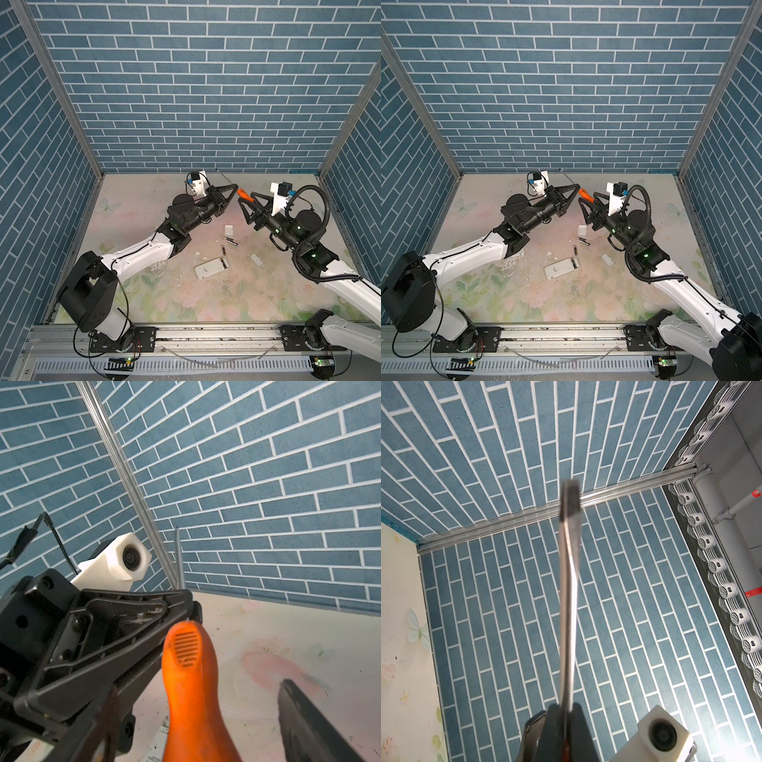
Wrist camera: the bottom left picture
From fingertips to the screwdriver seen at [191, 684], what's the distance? Something like 0.2 inches.
